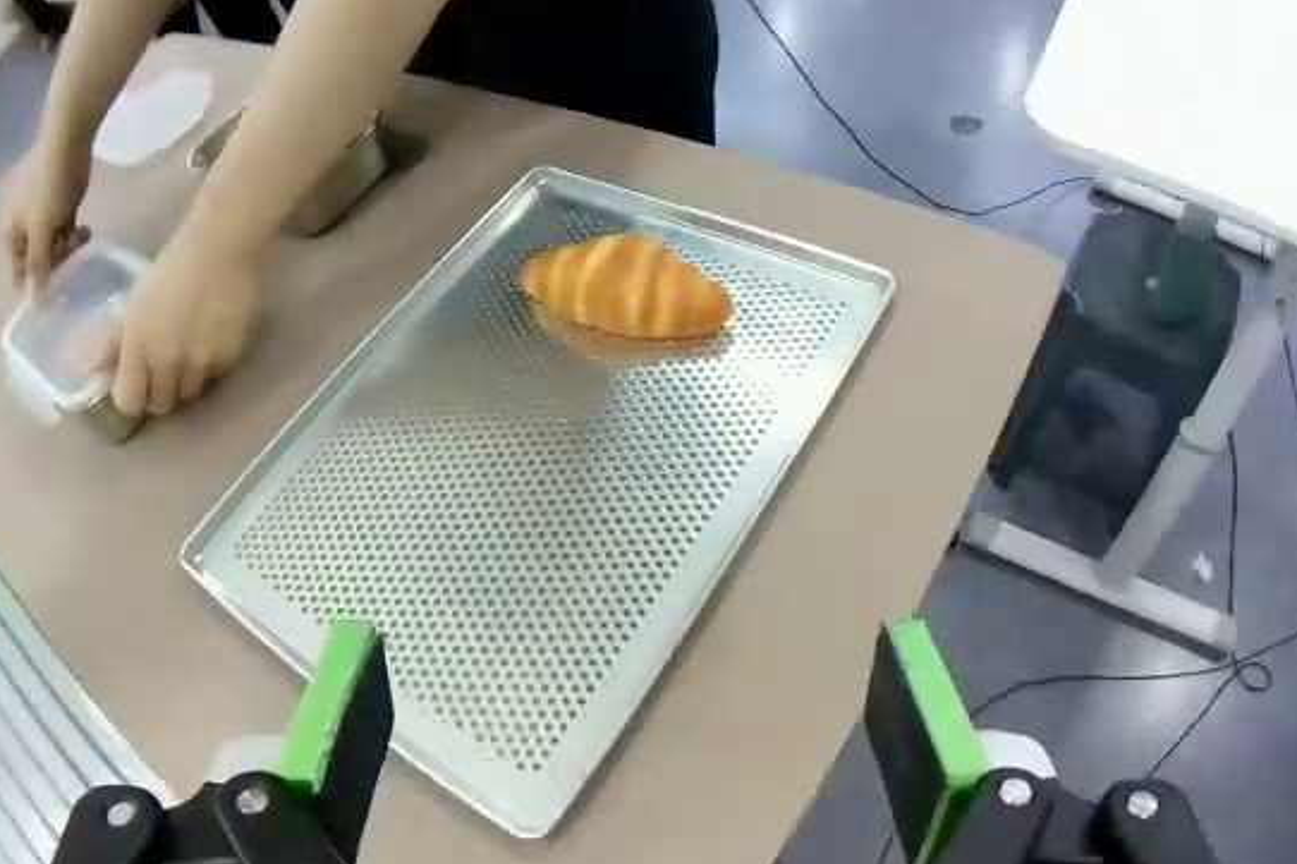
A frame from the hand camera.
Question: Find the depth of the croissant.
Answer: About 53.5 centimeters

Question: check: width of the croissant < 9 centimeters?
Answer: Yes

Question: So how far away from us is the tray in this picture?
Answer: About 47.9 centimeters

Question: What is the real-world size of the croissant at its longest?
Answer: About 13.6 centimeters

